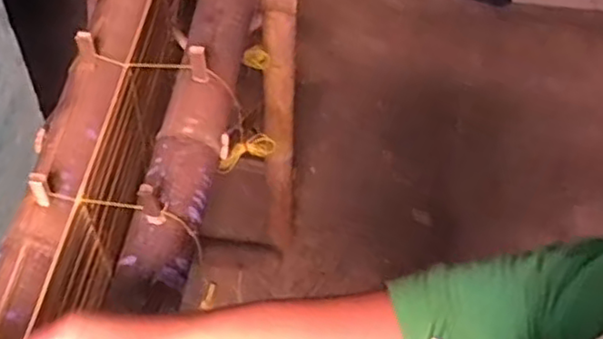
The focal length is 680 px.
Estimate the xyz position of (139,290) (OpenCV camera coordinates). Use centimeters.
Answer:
(-15.9, 11.7, 64.8)

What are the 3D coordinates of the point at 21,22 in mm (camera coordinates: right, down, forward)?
(-960, -506, 2227)

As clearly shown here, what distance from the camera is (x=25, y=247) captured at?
26.35 inches

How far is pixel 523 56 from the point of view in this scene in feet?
6.727

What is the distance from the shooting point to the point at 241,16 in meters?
0.821

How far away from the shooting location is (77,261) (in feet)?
2.310

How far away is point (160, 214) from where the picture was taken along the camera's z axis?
2.196ft

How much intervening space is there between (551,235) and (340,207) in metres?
0.541

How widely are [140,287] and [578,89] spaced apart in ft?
5.486

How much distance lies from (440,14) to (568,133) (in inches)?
20.72

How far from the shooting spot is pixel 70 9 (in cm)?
226.1

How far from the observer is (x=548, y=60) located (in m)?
2.043

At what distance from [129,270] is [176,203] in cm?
8.4

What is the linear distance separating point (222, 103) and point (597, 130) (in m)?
1.465

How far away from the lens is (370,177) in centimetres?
180.8

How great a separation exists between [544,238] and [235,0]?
4.044ft

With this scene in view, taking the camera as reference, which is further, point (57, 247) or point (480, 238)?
point (480, 238)

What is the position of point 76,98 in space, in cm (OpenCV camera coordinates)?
(-25.2, -8.0, 73.5)

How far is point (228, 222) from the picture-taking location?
5.612ft
